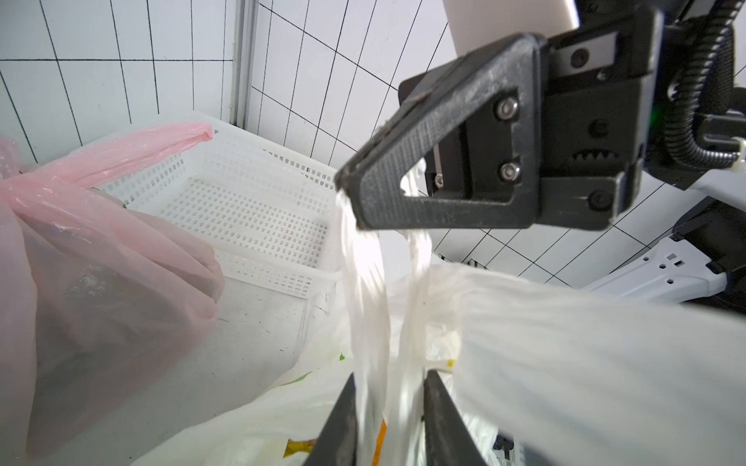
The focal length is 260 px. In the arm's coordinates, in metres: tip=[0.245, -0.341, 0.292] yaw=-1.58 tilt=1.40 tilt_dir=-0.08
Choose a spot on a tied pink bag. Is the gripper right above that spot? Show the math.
Tied pink bag: at (112, 284)
Where the gripper would land: below the picture
Gap right in the picture ≈ -0.178 m
Gap up in the picture ≈ 0.100 m
Picture right, in the arm's axes = (cos(yaw), sin(yaw)) = (cos(-1.58), sin(-1.58)) = (-0.009, -1.000)
Picture up, in the arm's axes = (-sin(yaw), cos(yaw)) = (1.000, -0.009)
Move = gap right × picture right + gap up × picture up = -0.178 × (-0.009, -1.000) + 0.100 × (1.000, -0.009) = (0.102, 0.177) m
Target = tip + move = (0.245, -0.341) + (0.102, 0.177) = (0.347, -0.164) m
Distance to move = √(0.102² + 0.177²) = 0.204 m
Lined up (within 0.02 m)? 0.204 ≥ 0.02, so no
